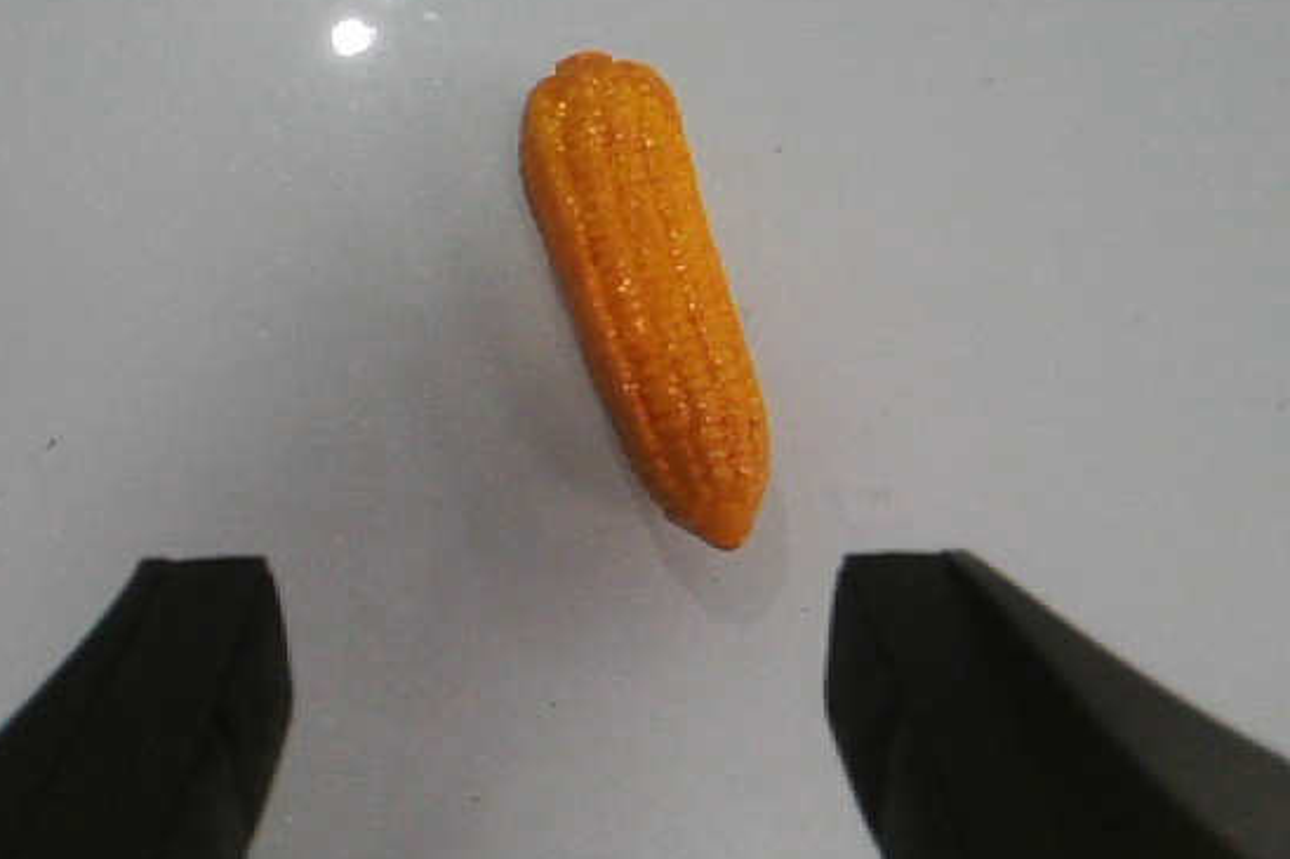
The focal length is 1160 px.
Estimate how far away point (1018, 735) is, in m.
0.086
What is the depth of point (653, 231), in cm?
29.7
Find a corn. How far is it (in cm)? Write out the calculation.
Pixel: (608, 165)
Endpoints: (574, 55), (718, 547)
Span in the image = √((718 - 574)² + (547 - 55)²) = 513 px
Real span ≈ 13.6 cm
Distance from the camera = focal length · real span / span in the image = 1160 · 13.6 / 513 = 30.8 cm
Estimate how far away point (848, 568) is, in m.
0.109
